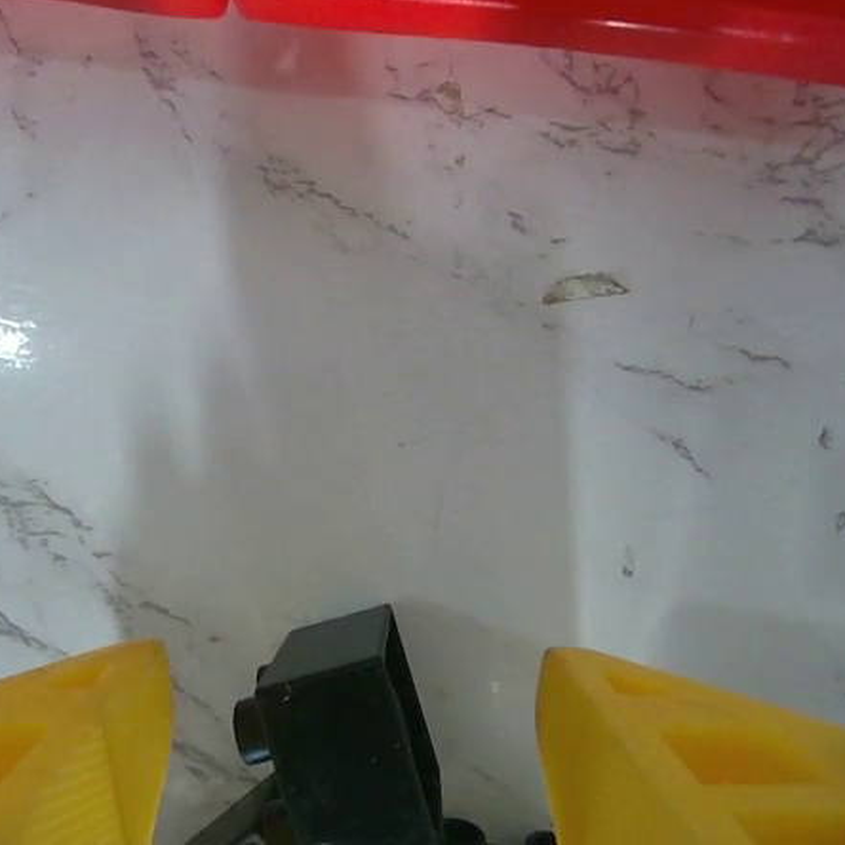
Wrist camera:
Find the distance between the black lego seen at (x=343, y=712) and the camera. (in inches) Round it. Depth: 4 inches.
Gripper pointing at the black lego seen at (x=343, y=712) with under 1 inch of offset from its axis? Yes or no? yes
